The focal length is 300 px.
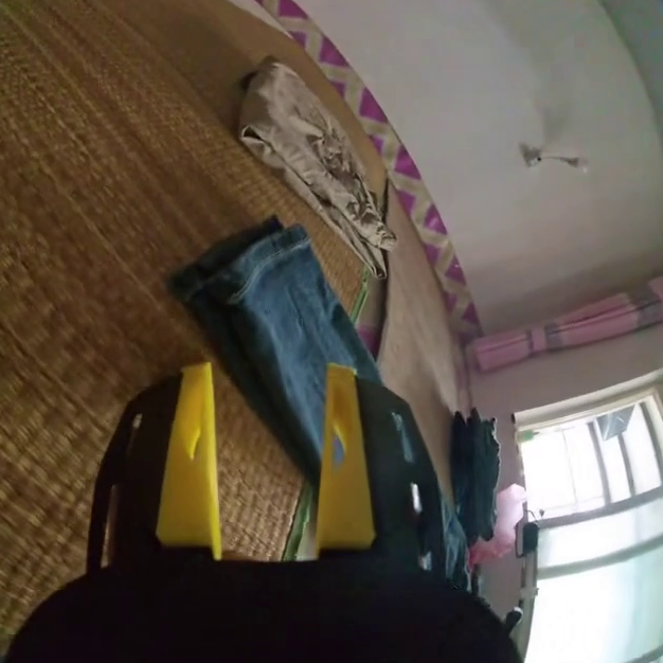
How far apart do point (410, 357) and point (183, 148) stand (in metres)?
0.638

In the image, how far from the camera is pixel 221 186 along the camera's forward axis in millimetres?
257

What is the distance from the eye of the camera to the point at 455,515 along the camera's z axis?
828mm

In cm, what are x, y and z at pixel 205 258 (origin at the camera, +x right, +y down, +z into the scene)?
(-9.0, -5.5, 20.4)

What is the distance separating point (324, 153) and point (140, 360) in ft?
1.786

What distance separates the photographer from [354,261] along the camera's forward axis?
1.668 ft

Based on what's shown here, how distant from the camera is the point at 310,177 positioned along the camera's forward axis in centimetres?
38.3

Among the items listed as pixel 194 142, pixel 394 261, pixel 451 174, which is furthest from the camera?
pixel 451 174

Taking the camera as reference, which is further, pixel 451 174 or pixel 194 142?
pixel 451 174

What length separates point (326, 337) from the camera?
1.044 ft

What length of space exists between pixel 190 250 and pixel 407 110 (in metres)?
1.752

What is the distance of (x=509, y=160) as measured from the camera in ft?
4.856

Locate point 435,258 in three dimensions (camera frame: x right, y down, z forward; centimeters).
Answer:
(70.5, -48.5, 195.0)

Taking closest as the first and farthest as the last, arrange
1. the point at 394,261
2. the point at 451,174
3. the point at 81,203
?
the point at 81,203 → the point at 394,261 → the point at 451,174

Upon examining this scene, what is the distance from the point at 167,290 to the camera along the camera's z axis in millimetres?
175

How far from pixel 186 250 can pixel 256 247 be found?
62mm

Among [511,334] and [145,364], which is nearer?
[145,364]

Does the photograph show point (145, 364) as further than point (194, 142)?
No

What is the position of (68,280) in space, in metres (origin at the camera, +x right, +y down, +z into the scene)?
(-0.137, -0.032, 0.117)

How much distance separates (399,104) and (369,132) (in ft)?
0.803

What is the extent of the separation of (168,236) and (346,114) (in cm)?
136.1

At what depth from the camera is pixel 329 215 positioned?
1.467 ft

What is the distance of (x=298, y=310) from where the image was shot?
285 millimetres
